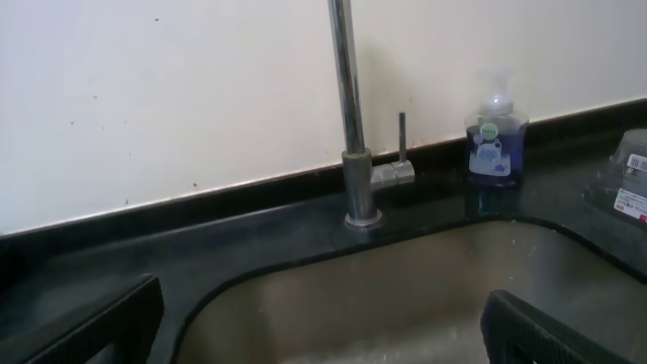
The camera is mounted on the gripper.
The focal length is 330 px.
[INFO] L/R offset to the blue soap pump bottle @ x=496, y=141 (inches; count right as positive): 7.0
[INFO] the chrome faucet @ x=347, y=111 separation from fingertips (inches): 10.1
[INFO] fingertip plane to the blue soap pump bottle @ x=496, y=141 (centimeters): 28.4
